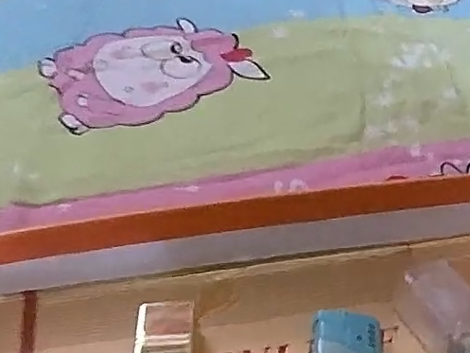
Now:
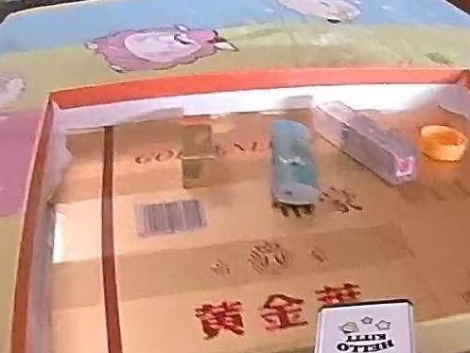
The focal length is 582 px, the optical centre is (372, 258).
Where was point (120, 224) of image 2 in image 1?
out of view
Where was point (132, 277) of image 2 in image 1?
out of view
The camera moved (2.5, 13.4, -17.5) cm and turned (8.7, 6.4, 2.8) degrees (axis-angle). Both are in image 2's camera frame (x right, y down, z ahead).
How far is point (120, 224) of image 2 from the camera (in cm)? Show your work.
Match in image 1: out of view, so can't triangulate
Depth ≈ 27.6 cm
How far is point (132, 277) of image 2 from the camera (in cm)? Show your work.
Match in image 1: out of view, so can't triangulate
Depth ≈ 25.3 cm
